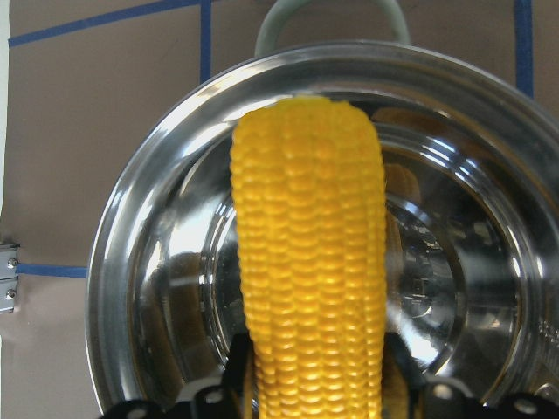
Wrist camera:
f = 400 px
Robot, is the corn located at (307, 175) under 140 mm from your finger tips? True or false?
true

